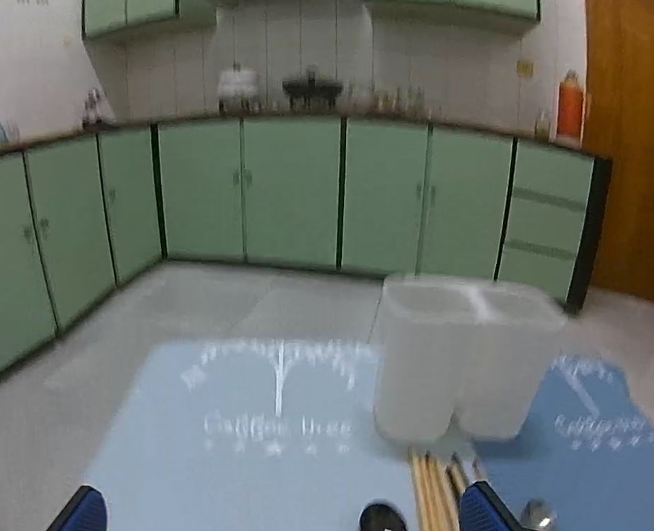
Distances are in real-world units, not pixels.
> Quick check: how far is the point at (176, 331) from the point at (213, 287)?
Estimated: 0.45 meters.
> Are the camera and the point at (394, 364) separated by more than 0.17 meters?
yes
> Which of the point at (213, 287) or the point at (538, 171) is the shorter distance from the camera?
The point at (538, 171), by the look of it.
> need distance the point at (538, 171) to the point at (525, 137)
They're about 0.15 meters apart.
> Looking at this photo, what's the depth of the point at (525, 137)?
The point at (525, 137) sits about 1.69 meters away.
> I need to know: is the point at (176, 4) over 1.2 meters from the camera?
yes
